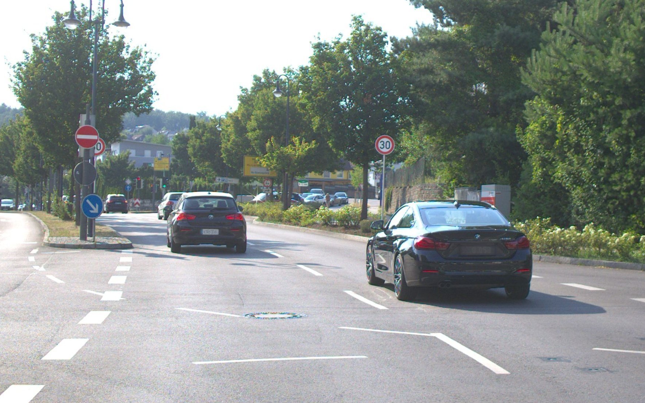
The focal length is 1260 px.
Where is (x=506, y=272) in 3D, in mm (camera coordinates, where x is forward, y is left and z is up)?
(16391, -2392, -914)

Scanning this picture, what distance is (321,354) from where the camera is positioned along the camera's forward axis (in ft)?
38.0

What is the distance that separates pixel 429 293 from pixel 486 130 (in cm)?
2480

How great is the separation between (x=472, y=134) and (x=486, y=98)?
4.47 ft

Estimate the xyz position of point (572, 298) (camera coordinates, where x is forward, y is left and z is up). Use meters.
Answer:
(17.92, -3.56, -1.37)

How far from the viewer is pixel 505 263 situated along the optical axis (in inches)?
647

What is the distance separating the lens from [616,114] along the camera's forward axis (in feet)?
99.0

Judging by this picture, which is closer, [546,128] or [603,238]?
[603,238]

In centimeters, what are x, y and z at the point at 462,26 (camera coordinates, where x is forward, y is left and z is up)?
(4349, -483, 601)

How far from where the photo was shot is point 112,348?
1164cm

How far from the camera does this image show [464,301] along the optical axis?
17.7 meters

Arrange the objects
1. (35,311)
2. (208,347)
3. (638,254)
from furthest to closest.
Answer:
(638,254)
(35,311)
(208,347)

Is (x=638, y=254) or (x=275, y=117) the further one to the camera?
(x=275, y=117)

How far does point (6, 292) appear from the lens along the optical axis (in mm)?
17640

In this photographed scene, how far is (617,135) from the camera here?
30.5m

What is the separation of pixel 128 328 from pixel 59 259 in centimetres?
1281

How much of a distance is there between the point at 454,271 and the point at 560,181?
17.7 m

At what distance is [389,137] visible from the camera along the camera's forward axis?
3853 cm

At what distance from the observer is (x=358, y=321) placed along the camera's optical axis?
14492 mm

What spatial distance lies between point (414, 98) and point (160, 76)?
9311 mm

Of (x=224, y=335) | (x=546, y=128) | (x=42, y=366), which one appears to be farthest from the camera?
(x=546, y=128)

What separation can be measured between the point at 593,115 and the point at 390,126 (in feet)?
33.0

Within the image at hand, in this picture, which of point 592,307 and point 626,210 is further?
point 626,210
